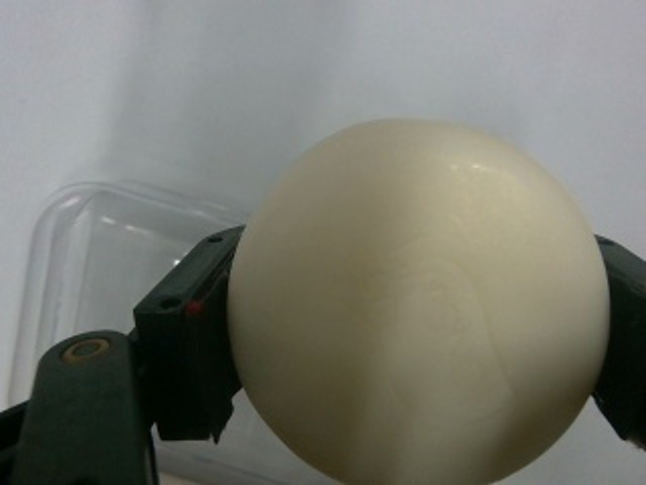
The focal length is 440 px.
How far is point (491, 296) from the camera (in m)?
0.068
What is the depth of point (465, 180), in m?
0.067
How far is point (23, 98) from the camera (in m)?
0.154
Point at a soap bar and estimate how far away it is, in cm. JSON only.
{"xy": [418, 279], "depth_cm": 6.8}
